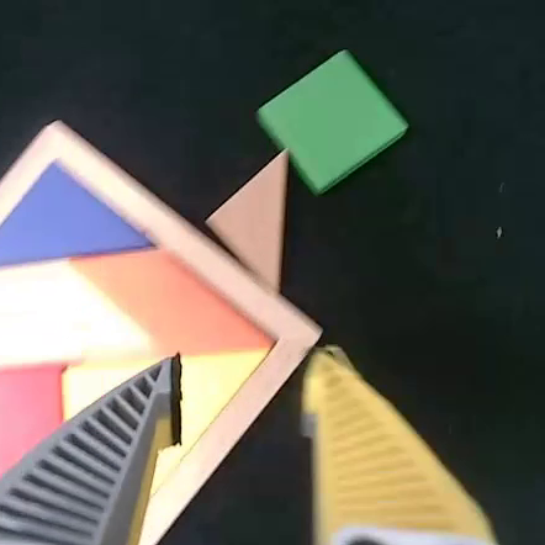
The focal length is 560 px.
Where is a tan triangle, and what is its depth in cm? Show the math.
Position in the image: (248, 222)
Opposite edges: (210, 216), (284, 220)
Size in pixels = sqrt((284 - 210)^2 + (220 - 216)^2) = 74 px
Real size: about 2.5 cm
Depth = focal length * real size / size in pixels = 560 * 2.5 / 74 = 18.9 cm
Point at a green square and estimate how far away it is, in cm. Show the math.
Position in the image: (333, 120)
Opposite edges: (290, 152), (376, 87)
Size in pixels = sqrt((376 - 290)^2 + (152 - 87)^2) = 108 px
Real size: about 3.5 cm
Depth = focal length * real size / size in pixels = 560 * 3.5 / 108 = 18.1 cm
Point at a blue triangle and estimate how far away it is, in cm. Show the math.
Position in the image: (59, 221)
Opposite edges: (49, 166), (61, 256)
Size in pixels = sqrt((61 - 49)^2 + (256 - 166)^2) = 91 px
Real size: about 3.3 cm
Depth = focal length * real size / size in pixels = 560 * 3.3 / 91 = 20.3 cm
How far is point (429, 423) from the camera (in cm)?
18.0
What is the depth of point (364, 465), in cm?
9.4
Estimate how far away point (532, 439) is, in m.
0.176
